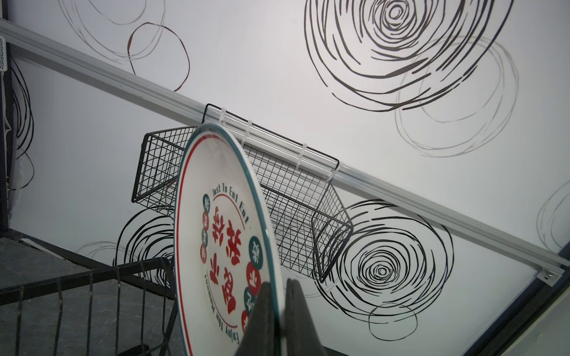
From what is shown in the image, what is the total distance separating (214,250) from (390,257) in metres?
0.448

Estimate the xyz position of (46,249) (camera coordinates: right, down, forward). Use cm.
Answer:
(-55.1, 15.9, 47.0)

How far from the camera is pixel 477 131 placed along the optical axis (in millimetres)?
368

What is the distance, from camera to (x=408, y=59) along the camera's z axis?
1.126 feet

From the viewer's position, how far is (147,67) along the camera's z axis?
0.381m

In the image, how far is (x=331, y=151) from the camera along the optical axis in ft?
1.296

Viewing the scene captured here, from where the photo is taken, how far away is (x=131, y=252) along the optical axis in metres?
0.496

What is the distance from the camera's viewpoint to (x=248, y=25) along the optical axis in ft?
1.140

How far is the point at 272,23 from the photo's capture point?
344 millimetres

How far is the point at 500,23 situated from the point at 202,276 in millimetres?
543

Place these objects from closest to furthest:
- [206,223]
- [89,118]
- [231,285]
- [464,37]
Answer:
[231,285] < [206,223] < [464,37] < [89,118]

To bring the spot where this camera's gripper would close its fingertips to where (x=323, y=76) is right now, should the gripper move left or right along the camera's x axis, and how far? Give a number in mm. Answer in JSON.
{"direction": "right", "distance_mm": 79}

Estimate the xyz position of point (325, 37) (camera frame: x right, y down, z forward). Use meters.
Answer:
(0.081, -0.226, 0.344)

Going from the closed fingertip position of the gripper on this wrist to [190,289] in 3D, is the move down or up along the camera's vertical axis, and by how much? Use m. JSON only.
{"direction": "down", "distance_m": 0.043}

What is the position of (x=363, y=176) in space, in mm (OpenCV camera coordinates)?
(159, -2, 375)

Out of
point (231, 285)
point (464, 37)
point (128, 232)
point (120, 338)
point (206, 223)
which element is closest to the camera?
point (231, 285)

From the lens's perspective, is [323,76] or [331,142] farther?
[331,142]

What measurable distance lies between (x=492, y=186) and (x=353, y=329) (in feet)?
1.437

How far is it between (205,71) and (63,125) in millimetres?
342

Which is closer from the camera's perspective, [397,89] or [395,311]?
[397,89]

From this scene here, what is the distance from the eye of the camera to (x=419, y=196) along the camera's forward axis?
398 mm

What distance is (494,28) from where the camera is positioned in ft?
1.054

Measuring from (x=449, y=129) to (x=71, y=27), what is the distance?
28.76 inches

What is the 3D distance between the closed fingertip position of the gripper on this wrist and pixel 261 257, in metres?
0.021

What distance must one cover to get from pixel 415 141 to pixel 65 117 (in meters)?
0.720

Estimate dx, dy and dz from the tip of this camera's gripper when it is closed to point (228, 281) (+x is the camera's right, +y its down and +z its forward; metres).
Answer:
(-0.037, 0.018, 0.047)

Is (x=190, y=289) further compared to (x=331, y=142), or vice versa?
(x=331, y=142)
